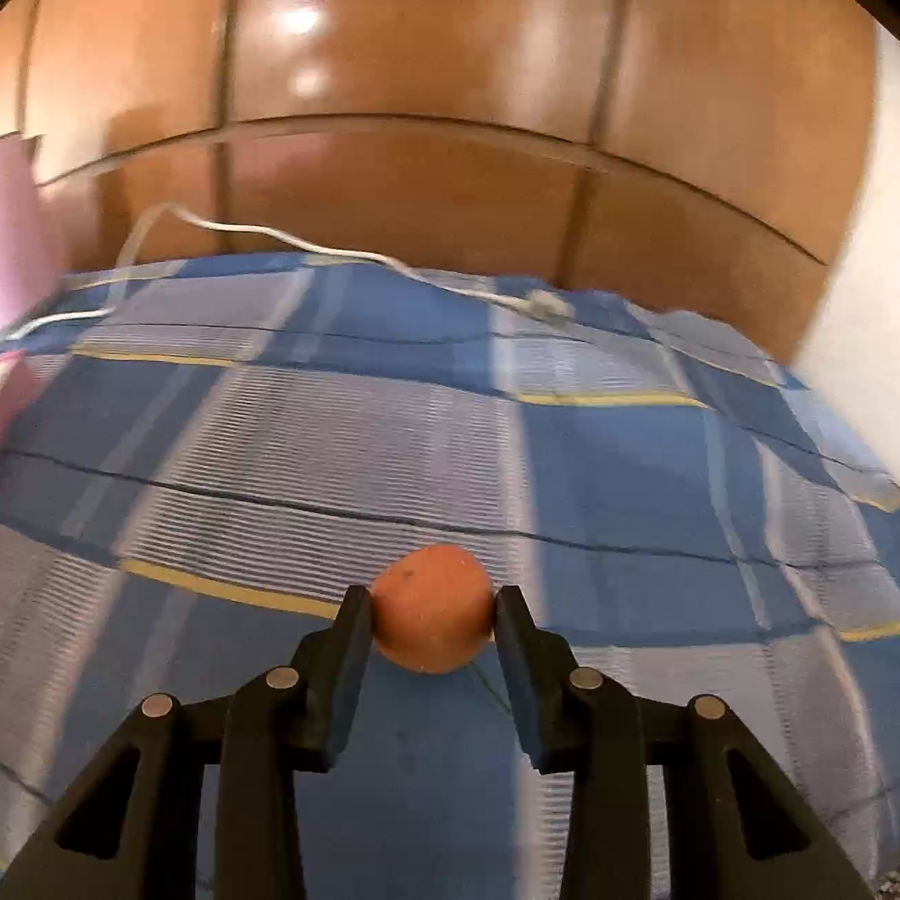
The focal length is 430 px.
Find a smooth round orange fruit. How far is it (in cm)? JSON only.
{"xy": [432, 601], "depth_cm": 11.6}
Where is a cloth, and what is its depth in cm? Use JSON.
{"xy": [228, 451], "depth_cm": 20.4}
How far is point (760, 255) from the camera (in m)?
0.35
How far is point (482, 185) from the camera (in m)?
0.36
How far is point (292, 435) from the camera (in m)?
0.22
